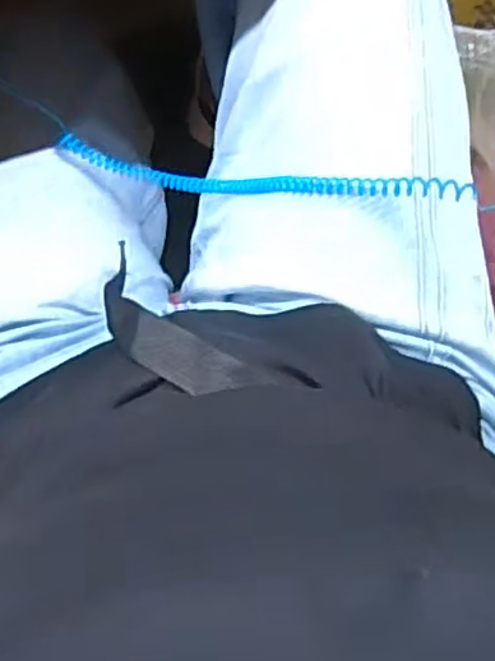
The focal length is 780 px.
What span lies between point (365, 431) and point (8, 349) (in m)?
0.26

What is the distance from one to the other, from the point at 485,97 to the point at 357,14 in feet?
0.49

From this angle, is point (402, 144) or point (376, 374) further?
point (402, 144)

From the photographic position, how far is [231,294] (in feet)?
1.67

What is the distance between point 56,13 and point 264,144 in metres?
0.50

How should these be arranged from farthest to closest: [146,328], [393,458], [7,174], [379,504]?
[7,174] → [146,328] → [393,458] → [379,504]

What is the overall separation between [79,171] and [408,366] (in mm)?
273

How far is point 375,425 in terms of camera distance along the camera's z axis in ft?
1.02

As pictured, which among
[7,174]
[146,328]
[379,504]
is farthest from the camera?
[7,174]

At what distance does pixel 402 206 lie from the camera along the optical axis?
0.45 metres

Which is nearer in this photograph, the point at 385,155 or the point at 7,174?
the point at 385,155

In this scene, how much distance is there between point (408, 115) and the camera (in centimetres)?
45.9

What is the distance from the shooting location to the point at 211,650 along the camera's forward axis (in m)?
0.18

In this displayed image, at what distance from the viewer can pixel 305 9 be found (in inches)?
18.62

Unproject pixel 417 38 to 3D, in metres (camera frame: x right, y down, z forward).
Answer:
(0.098, -0.171, 0.459)

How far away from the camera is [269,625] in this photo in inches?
7.41

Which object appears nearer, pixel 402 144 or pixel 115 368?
pixel 115 368

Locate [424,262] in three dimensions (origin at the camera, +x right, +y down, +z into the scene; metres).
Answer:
(0.099, -0.039, 0.453)

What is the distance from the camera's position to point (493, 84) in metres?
0.56

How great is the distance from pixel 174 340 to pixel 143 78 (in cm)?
65.4

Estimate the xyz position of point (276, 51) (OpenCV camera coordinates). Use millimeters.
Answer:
(17, -177, 490)

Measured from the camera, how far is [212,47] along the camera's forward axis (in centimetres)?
59.1

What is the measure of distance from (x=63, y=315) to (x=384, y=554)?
1.041 feet
